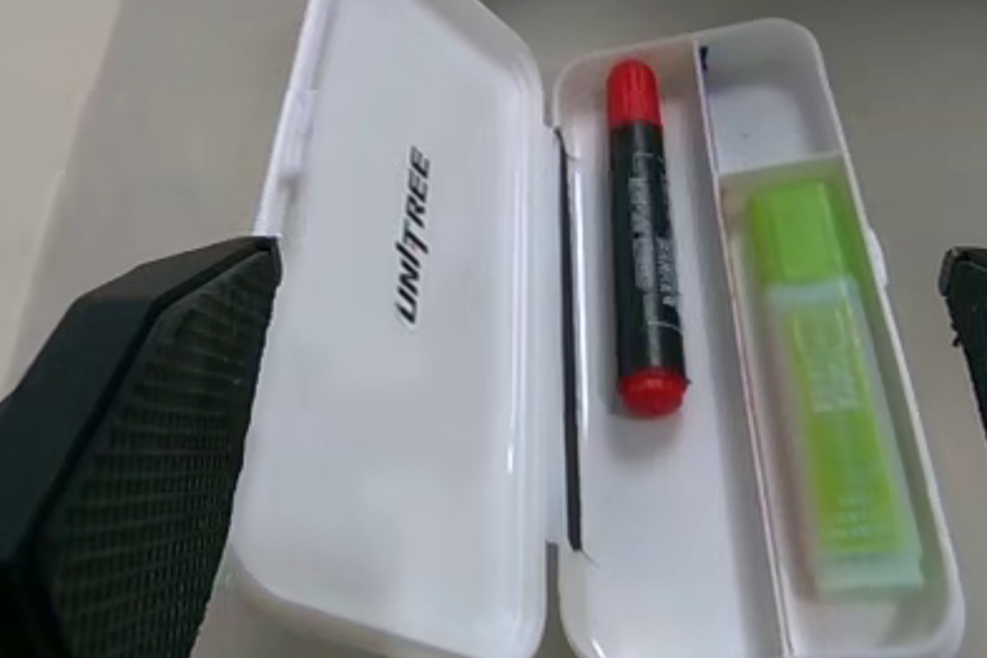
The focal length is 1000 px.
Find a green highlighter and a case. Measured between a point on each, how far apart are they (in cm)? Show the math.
Green highlighter: at (857, 523), depth ≈ 21.7 cm
Case: at (684, 573), depth ≈ 22.4 cm
Difference in the image plane ≈ 3.9 cm
Depth difference = 22.4 - 21.7 = 0.7 cm
Distance = √(difference in the image plane² + depth difference²) = √(3.9² + 0.7²) = 4.0 cm
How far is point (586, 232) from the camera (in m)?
0.281
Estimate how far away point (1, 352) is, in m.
0.328
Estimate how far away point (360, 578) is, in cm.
16.4
